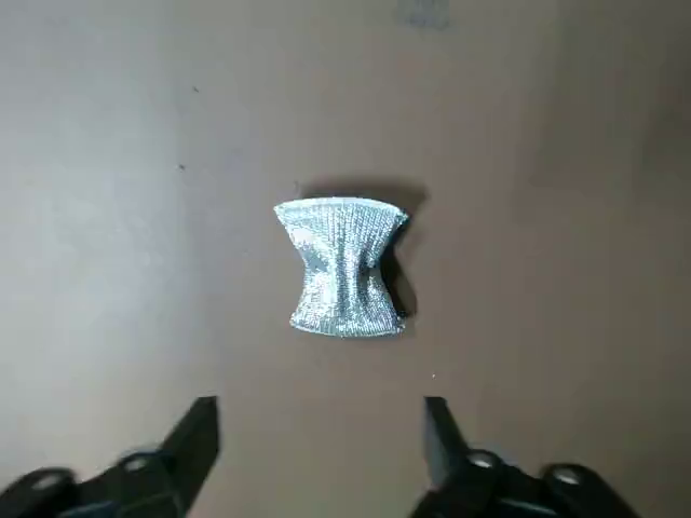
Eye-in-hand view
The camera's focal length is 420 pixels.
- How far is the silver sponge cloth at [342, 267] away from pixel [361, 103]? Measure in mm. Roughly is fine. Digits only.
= 118
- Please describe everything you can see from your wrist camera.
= A shiny silver piece of ribbed or woven-looking material, wide at both ends and narrow in the middle, lies near the centre of a smooth grey-brown surface. It casts a dark shadow to its right, and a few tiny specks are scattered on the surface. Two black gripper fingers with round metal fasteners reach in from the bottom corners.
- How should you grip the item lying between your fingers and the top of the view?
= Close the fingers gently around its pinched middle, where it is narrowest.
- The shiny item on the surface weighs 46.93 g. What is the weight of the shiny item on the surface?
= 46.93 g
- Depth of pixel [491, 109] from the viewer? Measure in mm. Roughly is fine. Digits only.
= 288
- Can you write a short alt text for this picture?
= A lone item sits on a plain brownish surface, seen from above with two dark gripper fingers at the bottom edge.
